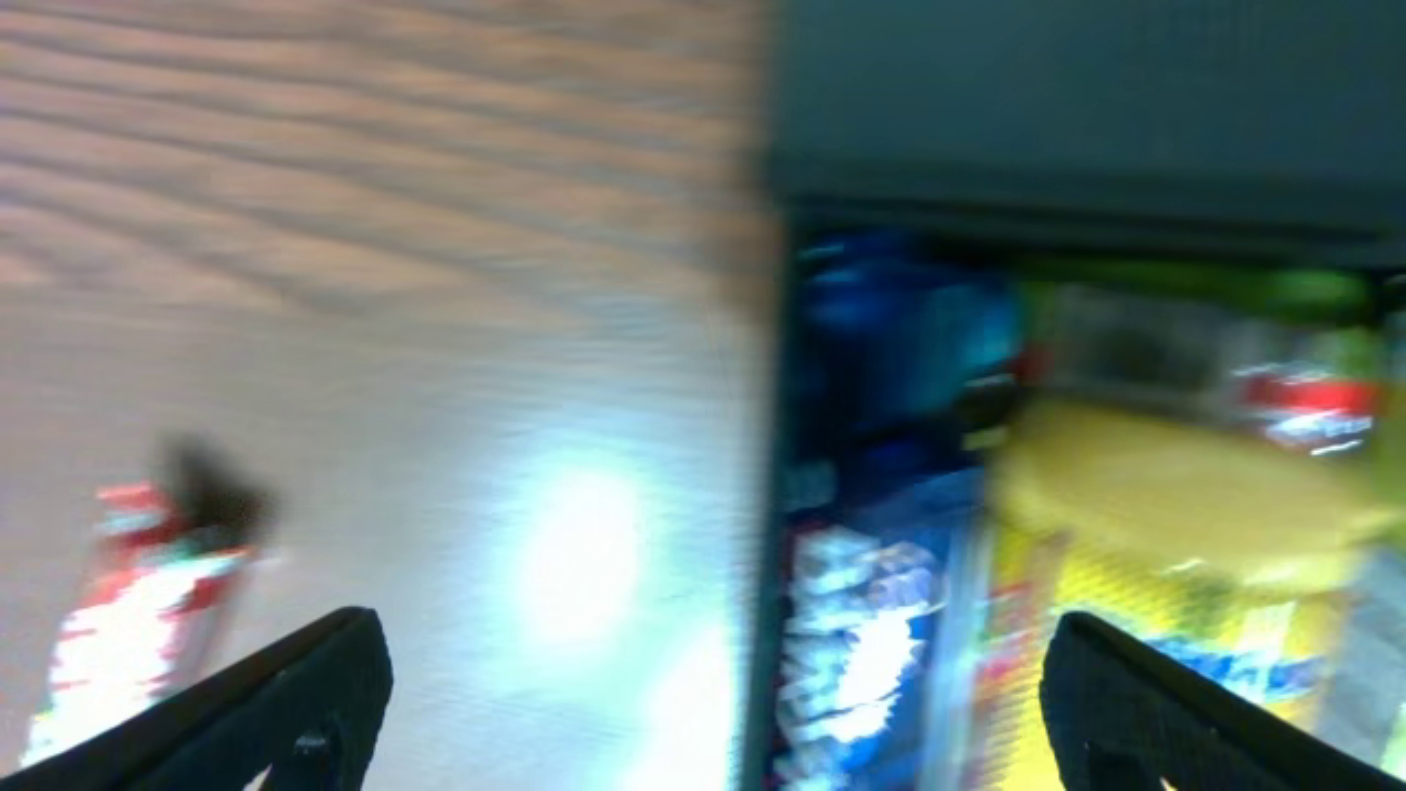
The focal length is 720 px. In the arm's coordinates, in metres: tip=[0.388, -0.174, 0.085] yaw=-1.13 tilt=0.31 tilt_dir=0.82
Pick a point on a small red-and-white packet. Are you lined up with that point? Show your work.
Small red-and-white packet: pixel (128, 620)
Where the gripper would land: (746, 469)
Offset right in the image ≈ -0.175 m
Offset up in the image ≈ -0.049 m
Image right, in the arm's axes = (cos(yaw), sin(yaw)) = (cos(-1.13), sin(-1.13)) = (0.427, -0.904)
Image up, in the arm's axes = (-sin(yaw), cos(yaw)) = (0.904, 0.427)
Move = offset right × image right + offset up × image up = -0.175 × (0.427, -0.904) + (-0.049) × (0.904, 0.427) = (-0.119, 0.137) m
Target = tip + move = (0.388, -0.174) + (-0.119, 0.137) = (0.269, -0.037) m
Length of the move = √((-0.119)² + 0.137²) = 0.181 m
Lined up (within 0.02 m)? 0.181 ≥ 0.02, so no
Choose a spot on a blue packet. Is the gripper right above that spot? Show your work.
Blue packet: pixel (882, 548)
Where the gripper would land: (746, 469)
Offset right in the image ≈ 0.029 m
Offset up in the image ≈ -0.002 m
Image right, in the arm's axes = (cos(yaw), sin(yaw)) = (cos(-1.13), sin(-1.13)) = (0.427, -0.904)
Image up, in the arm's axes = (-sin(yaw), cos(yaw)) = (0.904, 0.427)
Move = offset right × image right + offset up × image up = 0.029 × (0.427, -0.904) + (-0.002) × (0.904, 0.427) = (0.011, -0.027) m
Target = tip + move = (0.388, -0.174) + (0.011, -0.027) = (0.399, -0.201) m
Length of the move = √(0.011² + (-0.027)²) = 0.029 m
Lined up (within 0.02 m)? 0.029 ≥ 0.02, so no
